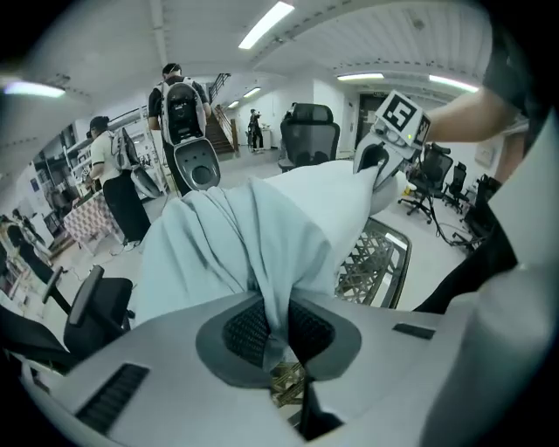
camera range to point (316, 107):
84.9cm
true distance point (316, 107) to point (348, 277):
123.4cm
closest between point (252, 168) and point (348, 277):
point (348, 277)
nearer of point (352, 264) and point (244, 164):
point (352, 264)
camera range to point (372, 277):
26.3cm
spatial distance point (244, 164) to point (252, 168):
53.7cm
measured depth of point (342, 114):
340.0cm
